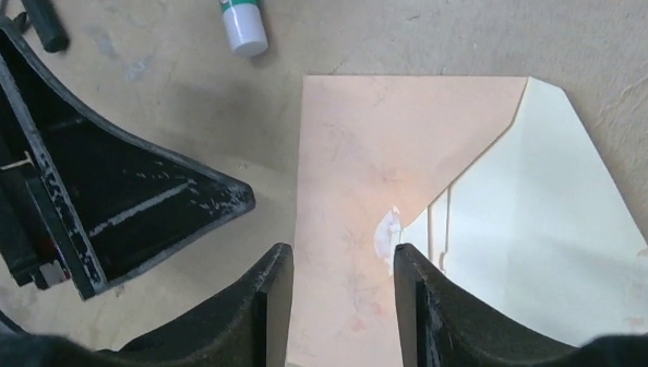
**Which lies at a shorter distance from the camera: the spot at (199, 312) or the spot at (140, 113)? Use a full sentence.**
The spot at (199, 312) and the spot at (140, 113) differ in depth, and the closer of them is the spot at (199, 312).

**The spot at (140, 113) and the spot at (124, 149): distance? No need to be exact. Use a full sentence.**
In the real scene, the spot at (140, 113) and the spot at (124, 149) are separated by 6 inches, point to point.

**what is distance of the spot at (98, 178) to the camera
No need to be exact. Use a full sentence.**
The spot at (98, 178) has a depth from the camera of 7 inches.

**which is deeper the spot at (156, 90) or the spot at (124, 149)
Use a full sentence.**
Of the pair the spot at (156, 90) and the spot at (124, 149), the one farther out is the spot at (156, 90).

